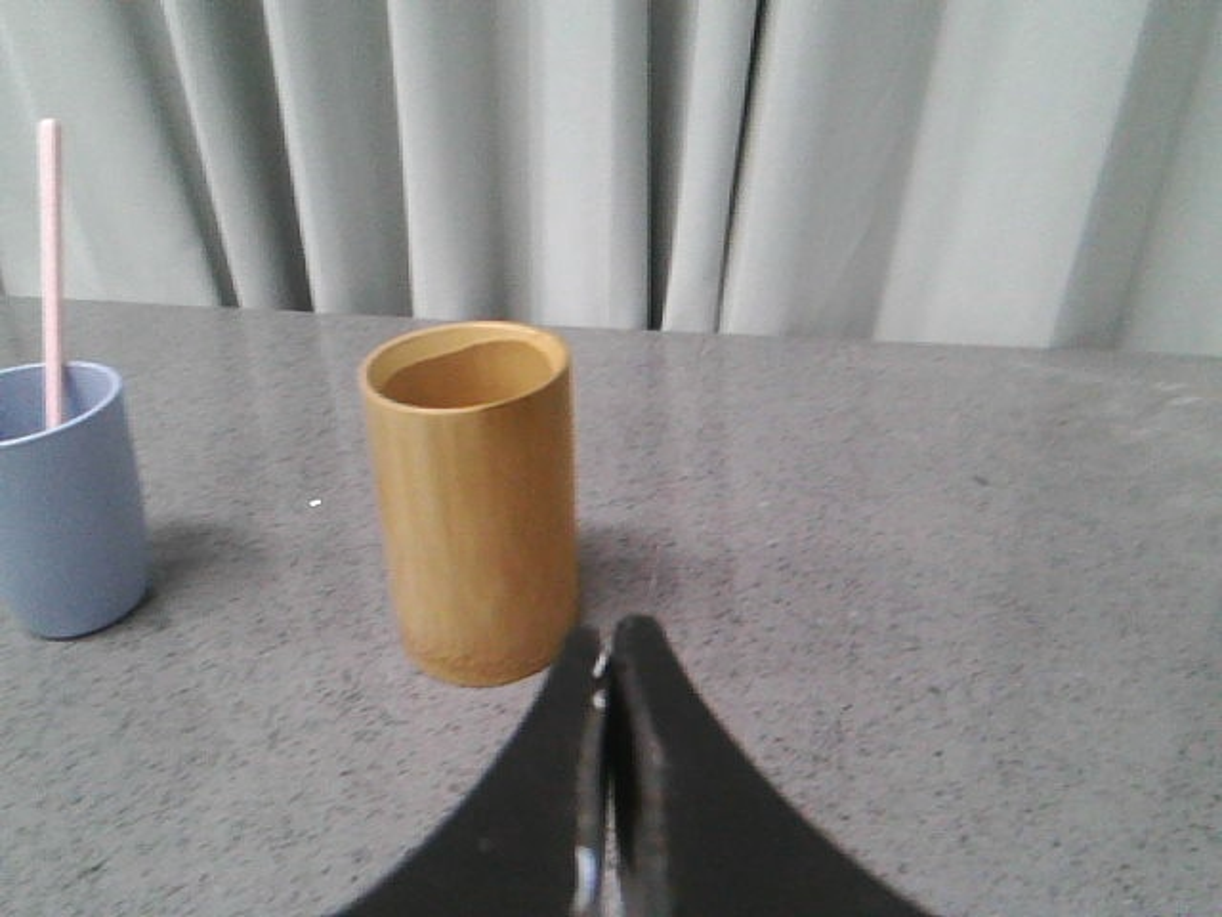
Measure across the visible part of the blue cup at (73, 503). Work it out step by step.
True span ≈ 12.0 cm
Endpoints: (73, 362), (73, 637)
Span in the image = 637 − 362 = 275 px
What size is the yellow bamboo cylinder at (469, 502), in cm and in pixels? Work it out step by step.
True span ≈ 14.8 cm
Endpoints: (463, 324), (477, 685)
Span in the image = √((477 − 463)² + (685 − 324)²) = 361 px
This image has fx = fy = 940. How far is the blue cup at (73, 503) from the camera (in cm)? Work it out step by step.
Distance from the camera = focal length × true span / span in the image = 940 × 12.0 / 275 = 41.0 cm
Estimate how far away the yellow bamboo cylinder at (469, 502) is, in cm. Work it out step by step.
Distance from the camera = focal length × true span / span in the image = 940 × 14.8 / 361 = 38.5 cm
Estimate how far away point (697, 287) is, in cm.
69.5
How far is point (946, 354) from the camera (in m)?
0.663
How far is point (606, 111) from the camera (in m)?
0.642
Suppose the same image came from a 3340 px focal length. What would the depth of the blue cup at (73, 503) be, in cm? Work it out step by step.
Distance from the camera = focal length × true span / span in the image = 3340 × 12.0 / 275 = 145.7 cm
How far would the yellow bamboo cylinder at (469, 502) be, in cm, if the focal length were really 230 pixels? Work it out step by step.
Distance from the camera = focal length × true span / span in the image = 230 × 14.8 / 361 = 9.4 cm
